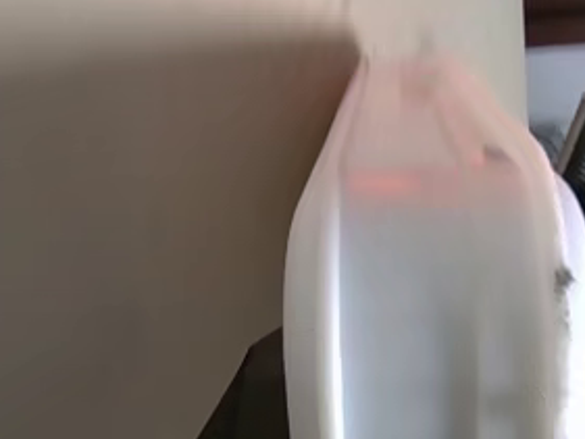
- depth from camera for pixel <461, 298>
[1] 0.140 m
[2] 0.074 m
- 2
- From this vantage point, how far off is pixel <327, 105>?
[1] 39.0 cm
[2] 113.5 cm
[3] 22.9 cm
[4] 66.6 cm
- 3
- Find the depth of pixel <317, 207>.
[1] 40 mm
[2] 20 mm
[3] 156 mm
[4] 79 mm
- 4
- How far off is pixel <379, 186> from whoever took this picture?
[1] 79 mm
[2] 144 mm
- 1
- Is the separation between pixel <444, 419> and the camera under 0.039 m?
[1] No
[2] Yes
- 1
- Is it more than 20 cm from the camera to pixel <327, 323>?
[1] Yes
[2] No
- 2
